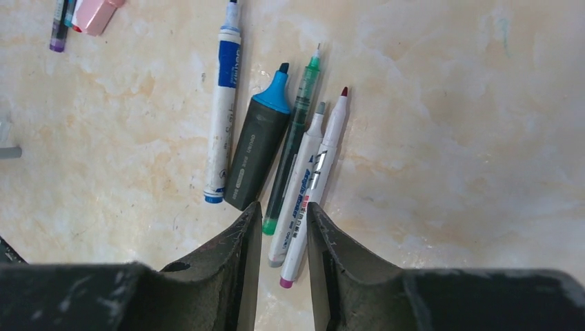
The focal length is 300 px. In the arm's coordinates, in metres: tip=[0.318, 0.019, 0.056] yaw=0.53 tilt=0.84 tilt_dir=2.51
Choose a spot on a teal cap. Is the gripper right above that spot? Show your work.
Teal cap: pixel (271, 98)
Spot straight below the gripper: (310, 195)
Error right in the image ≈ -0.023 m
Error up in the image ≈ 0.058 m
Image right, in the arm's axes = (cos(yaw), sin(yaw)) = (cos(0.53), sin(0.53)) = (0.863, 0.506)
Image up, in the arm's axes = (-sin(yaw), cos(yaw)) = (-0.506, 0.863)
Move = error right × image right + error up × image up = -0.023 × (0.863, 0.506) + 0.058 × (-0.506, 0.863) = (-0.049, 0.038) m
New position = tip + move = (0.318, 0.019) + (-0.049, 0.038) = (0.269, 0.057) m
Length of the move = √((-0.049)² + 0.038²) = 0.062 m
Lined up (within 0.02 m)? 0.062 ≥ 0.02, so no
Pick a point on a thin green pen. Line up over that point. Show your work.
Thin green pen: pixel (293, 138)
Spot straight below the gripper: (310, 195)
Error right in the image ≈ -0.010 m
Error up in the image ≈ 0.034 m
Image right, in the arm's axes = (cos(yaw), sin(yaw)) = (cos(0.53), sin(0.53)) = (0.863, 0.506)
Image up, in the arm's axes = (-sin(yaw), cos(yaw)) = (-0.506, 0.863)
Move = error right × image right + error up × image up = -0.010 × (0.863, 0.506) + 0.034 × (-0.506, 0.863) = (-0.026, 0.024) m
New position = tip + move = (0.318, 0.019) + (-0.026, 0.024) = (0.292, 0.043) m
Length of the move = √((-0.026)² + 0.024²) = 0.035 m
Already lined up (within 0.02 m)? 0.035 ≥ 0.02, so no
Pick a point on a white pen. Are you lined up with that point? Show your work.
White pen: pixel (328, 148)
Spot straight below the gripper: (310, 195)
Error right in the image ≈ 0.011 m
Error up in the image ≈ 0.028 m
Image right, in the arm's axes = (cos(yaw), sin(yaw)) = (cos(0.53), sin(0.53)) = (0.863, 0.506)
Image up, in the arm's axes = (-sin(yaw), cos(yaw)) = (-0.506, 0.863)
Move = error right × image right + error up × image up = 0.011 × (0.863, 0.506) + 0.028 × (-0.506, 0.863) = (-0.005, 0.030) m
New position = tip + move = (0.318, 0.019) + (-0.005, 0.030) = (0.313, 0.049) m
Length of the move = √((-0.005)² + 0.030²) = 0.030 m
Lined up (within 0.02 m)? 0.030 ≥ 0.02, so no
